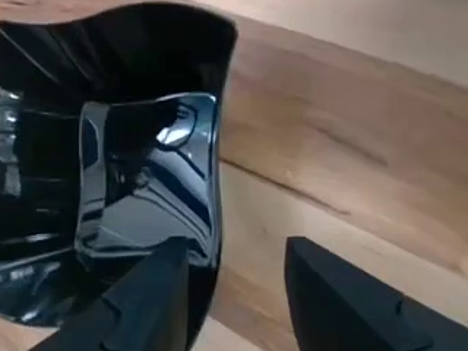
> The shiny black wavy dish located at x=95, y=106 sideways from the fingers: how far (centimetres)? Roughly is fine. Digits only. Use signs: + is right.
-4
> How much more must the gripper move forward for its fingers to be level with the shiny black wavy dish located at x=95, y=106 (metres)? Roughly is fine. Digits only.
0.05
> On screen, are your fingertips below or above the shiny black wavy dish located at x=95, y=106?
below
